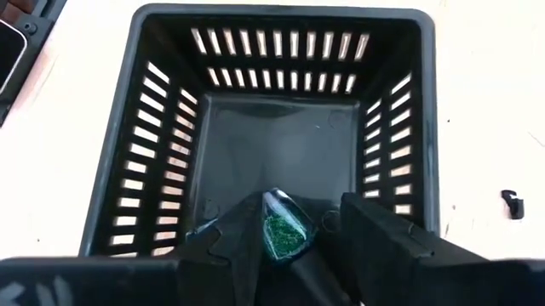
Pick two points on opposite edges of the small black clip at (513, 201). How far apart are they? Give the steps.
True size ≈ 1.4 cm
Opposite edges: (509, 190), (520, 219)
Size in pixels = √((520 − 509)² + (219 − 190)²) = 31 px
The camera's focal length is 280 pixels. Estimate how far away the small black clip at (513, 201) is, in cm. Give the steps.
Depth = focal length × true size / size in pixels = 280 × 1.4 / 31 = 12.6 cm
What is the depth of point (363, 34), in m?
0.103
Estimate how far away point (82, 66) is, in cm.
16.9
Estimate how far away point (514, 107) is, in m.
0.140
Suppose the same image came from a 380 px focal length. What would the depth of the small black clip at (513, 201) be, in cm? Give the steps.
Depth = focal length × true size / size in pixels = 380 × 1.4 / 31 = 17.2 cm
